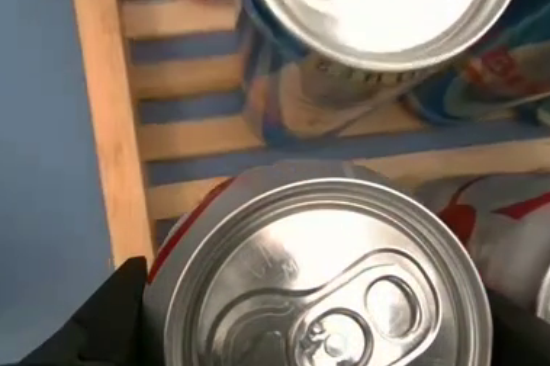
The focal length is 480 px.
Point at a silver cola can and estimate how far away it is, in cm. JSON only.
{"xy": [319, 321], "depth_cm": 7.7}
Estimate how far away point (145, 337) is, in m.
0.08
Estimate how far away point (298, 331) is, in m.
0.08
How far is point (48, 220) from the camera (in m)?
0.21
